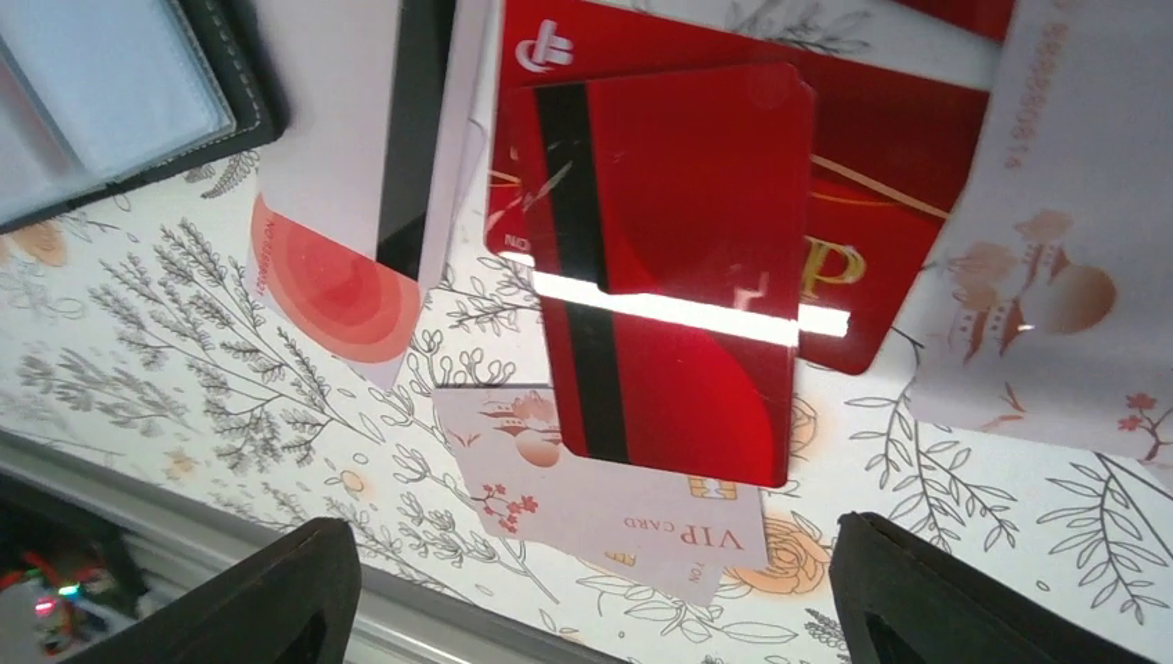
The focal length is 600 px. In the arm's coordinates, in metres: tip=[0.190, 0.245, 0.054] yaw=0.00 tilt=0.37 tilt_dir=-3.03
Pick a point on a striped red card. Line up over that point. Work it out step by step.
Striped red card: at (664, 278)
Where the gripper would land: (677, 396)
Offset right in the image: about -0.003 m
Offset up in the image: about 0.028 m
Image right, in the arm's axes = (cos(yaw), sin(yaw)) = (cos(0.00), sin(0.00)) = (1.000, 0.000)
Image up, in the arm's axes = (-sin(yaw), cos(yaw)) = (0.000, 1.000)
Move = offset right * image right + offset up * image up = -0.003 * (1.000, 0.000) + 0.028 * (0.000, 1.000) = (-0.003, 0.028) m
Goal = tip + move = (0.190, 0.245) + (-0.003, 0.028) = (0.187, 0.273) m
Distance to move = sqrt((-0.003)^2 + 0.028^2) = 0.028 m
Already lined up (within 0.02 m)? 0.028 >= 0.02, so no
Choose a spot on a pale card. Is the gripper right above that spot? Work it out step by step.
Pale card: at (623, 526)
Where the gripper would land: (677, 396)
Offset right in the image: about -0.014 m
Offset up in the image: about -0.046 m
Image right, in the arm's axes = (cos(yaw), sin(yaw)) = (cos(0.00), sin(0.00)) = (1.000, 0.000)
Image up, in the arm's axes = (-sin(yaw), cos(yaw)) = (0.000, 1.000)
Move = offset right * image right + offset up * image up = -0.014 * (1.000, 0.000) + (-0.046) * (0.000, 1.000) = (-0.014, -0.046) m
Goal = tip + move = (0.190, 0.245) + (-0.014, -0.046) = (0.176, 0.199) m
Distance to move = sqrt((-0.014)^2 + (-0.046)^2) = 0.048 m
Lined up (within 0.02 m)? 0.048 >= 0.02, so no
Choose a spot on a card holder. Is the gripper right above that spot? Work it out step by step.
Card holder: at (97, 83)
Where the gripper would land: (677, 396)
Offset right in the image: about -0.143 m
Offset up in the image: about 0.067 m
Image right, in the arm's axes = (cos(yaw), sin(yaw)) = (cos(0.00), sin(0.00)) = (1.000, 0.000)
Image up, in the arm's axes = (-sin(yaw), cos(yaw)) = (0.000, 1.000)
Move = offset right * image right + offset up * image up = -0.143 * (1.000, 0.000) + 0.067 * (0.000, 1.000) = (-0.143, 0.067) m
Goal = tip + move = (0.190, 0.245) + (-0.143, 0.067) = (0.047, 0.312) m
Distance to move = sqrt((-0.143)^2 + 0.067^2) = 0.158 m
Lined up (within 0.02 m)? 0.158 >= 0.02, so no
